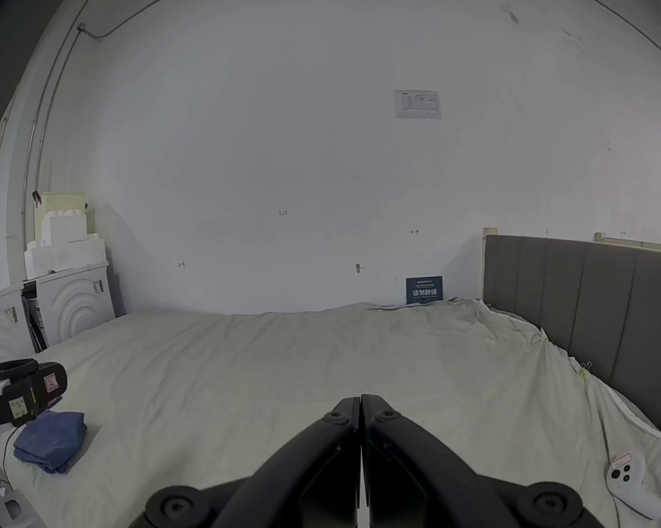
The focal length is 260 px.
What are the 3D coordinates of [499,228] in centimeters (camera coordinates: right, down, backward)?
(81.4, -18.9, -109.2)

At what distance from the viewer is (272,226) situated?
125.4 centimetres

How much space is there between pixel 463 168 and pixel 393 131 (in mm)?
375

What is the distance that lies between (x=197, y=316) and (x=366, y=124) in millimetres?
1238

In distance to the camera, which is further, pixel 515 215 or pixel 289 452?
pixel 515 215

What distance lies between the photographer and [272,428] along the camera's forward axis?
1.372 feet

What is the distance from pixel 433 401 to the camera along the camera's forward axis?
0.430m

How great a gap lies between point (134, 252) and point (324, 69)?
152.9 centimetres

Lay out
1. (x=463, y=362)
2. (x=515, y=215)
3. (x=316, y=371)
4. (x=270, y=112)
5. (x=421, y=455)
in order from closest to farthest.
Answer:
(x=421, y=455), (x=463, y=362), (x=316, y=371), (x=515, y=215), (x=270, y=112)

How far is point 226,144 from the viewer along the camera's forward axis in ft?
4.068

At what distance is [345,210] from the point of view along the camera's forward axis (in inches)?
47.10

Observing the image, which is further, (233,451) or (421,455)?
(233,451)

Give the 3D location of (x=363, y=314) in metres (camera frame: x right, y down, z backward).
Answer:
(0.134, 0.207, -1.050)

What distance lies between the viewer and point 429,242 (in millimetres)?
1157

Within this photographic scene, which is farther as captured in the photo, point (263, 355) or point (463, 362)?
point (263, 355)

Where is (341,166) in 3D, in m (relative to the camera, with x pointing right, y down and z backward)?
(0.043, -0.452, -1.175)

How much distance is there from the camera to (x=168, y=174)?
130.7 cm

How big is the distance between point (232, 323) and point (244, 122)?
3.270 ft

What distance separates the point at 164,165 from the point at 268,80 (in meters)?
0.751

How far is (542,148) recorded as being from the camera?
99.4 centimetres

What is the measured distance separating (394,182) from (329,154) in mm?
332

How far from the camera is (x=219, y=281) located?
132.9 centimetres

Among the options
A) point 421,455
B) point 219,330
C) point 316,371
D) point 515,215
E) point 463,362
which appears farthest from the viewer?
point 515,215
